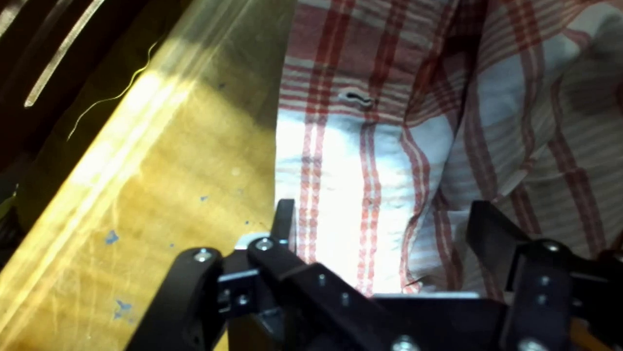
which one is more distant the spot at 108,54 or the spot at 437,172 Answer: the spot at 108,54
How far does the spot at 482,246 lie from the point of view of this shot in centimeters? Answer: 14.9cm
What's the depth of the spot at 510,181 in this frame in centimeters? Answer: 17.4cm
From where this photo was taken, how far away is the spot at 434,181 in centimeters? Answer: 17.2cm
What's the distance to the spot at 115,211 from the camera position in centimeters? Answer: 13.8cm
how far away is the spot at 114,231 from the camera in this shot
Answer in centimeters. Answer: 13.9cm
